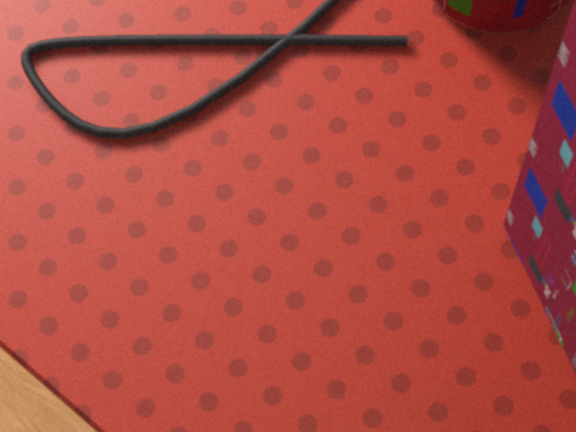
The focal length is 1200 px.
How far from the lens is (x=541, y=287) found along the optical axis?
0.503m

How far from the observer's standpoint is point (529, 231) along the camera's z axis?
19.34 inches

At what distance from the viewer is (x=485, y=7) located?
1.780 ft

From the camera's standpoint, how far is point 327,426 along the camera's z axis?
1.646ft

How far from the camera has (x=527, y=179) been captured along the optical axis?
468 mm

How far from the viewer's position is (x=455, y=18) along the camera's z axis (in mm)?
563

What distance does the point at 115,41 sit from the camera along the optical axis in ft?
1.870

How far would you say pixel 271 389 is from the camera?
1.669 feet

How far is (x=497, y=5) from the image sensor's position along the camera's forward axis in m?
0.539
